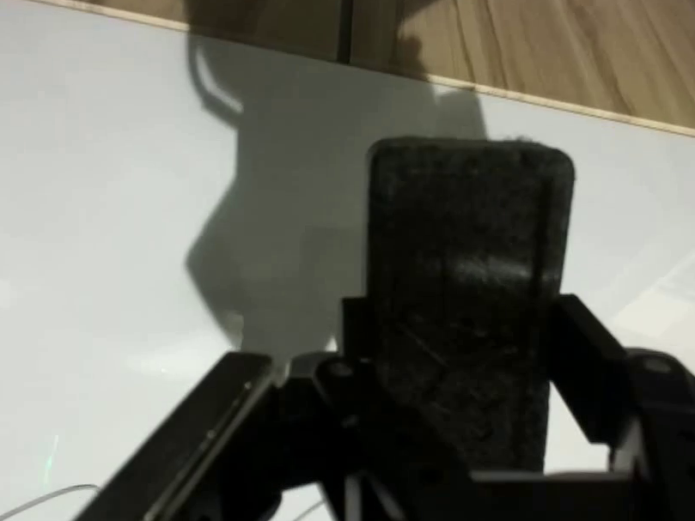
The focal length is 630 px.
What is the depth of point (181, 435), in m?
0.10
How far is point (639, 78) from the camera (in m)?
0.53
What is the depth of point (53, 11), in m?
0.47
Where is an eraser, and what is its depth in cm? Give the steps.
Position in the image: (469, 228)
Opposite edges: (366, 292), (550, 311)
Size in the image = √((550 − 366)² + (311 − 292)²) = 185 px
Physical size ≈ 4.7 cm
Distance from the camera = focal length × physical size ÷ size in the image = 630 × 4.7 ÷ 185 = 16.0 cm
